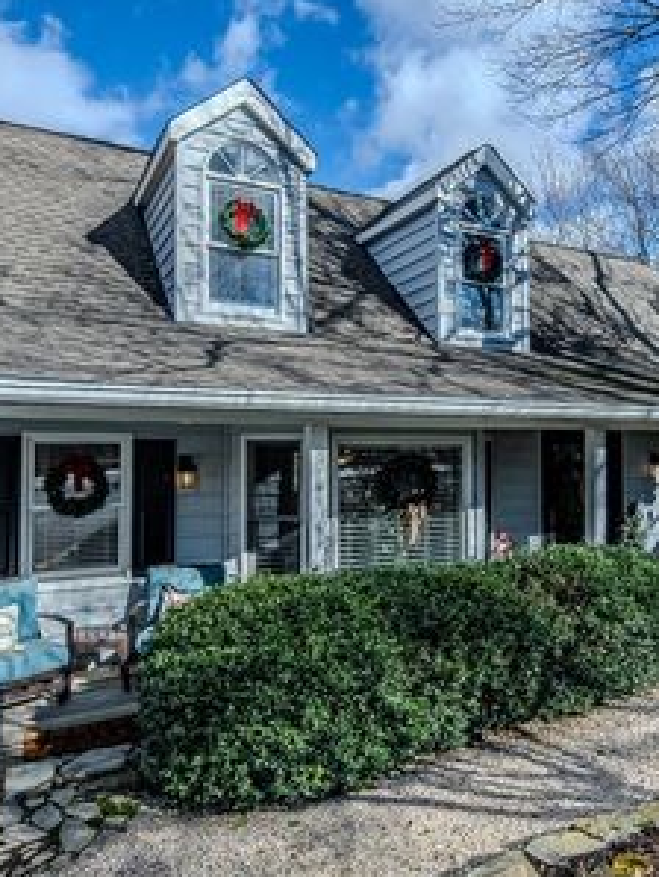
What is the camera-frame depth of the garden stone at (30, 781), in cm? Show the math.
Edges: (3, 783), (56, 770)
Real span across the line of sight ≈ 36.6 cm
Span in pixels = √((56 − 3)² + (783 − 770)²) = 55 px
Focal length ≈ 750 px
Distance = focal length × real span / span in pixels = 750 × 36.6 / 55 = 499.1 cm
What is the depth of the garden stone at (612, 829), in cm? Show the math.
Edges: (575, 828), (637, 817)
Real span across the line of sight ≈ 35.4 cm
Span in pixels = √((637 − 575)² + (828 − 817)²) = 63 px
Distance = focal length × real span / span in pixels = 750 × 35.4 / 63 = 421.4 cm
